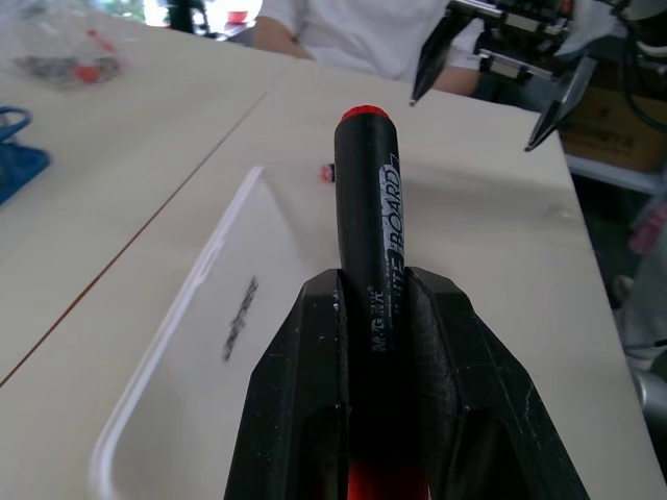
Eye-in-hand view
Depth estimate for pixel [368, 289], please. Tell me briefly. That's 8.8 cm.
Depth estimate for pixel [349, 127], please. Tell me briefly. That's 10.3 cm.
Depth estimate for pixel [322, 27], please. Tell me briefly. That's 87.3 cm.
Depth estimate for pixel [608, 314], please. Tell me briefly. That's 33.7 cm.
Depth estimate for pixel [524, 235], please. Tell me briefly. That's 39.1 cm.
